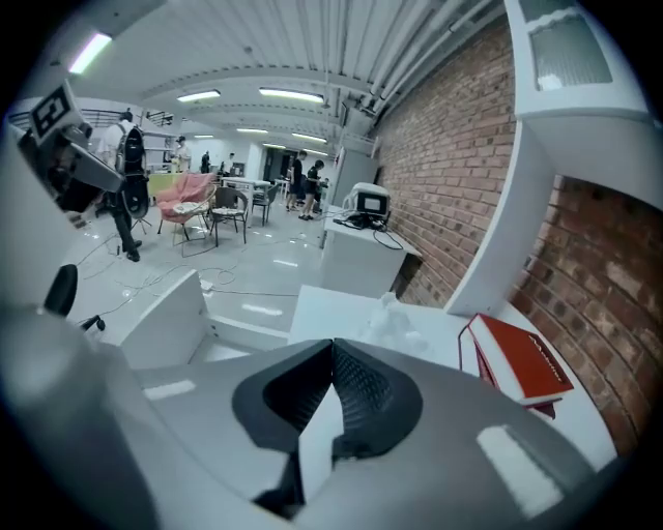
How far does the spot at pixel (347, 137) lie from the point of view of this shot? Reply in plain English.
Measured from the camera, the spot at pixel (347, 137) is 213.5 centimeters away.
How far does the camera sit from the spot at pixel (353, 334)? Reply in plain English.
The spot at pixel (353, 334) is at a depth of 22.8 centimeters.
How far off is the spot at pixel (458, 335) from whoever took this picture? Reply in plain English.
From the lens, the spot at pixel (458, 335) is about 26.5 centimeters away.
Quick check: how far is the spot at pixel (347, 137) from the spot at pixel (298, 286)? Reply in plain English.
The actual distance between the spot at pixel (347, 137) and the spot at pixel (298, 286) is close to 242.6 centimeters.
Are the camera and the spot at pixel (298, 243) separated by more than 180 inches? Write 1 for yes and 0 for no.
0
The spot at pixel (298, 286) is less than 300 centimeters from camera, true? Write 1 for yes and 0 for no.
1
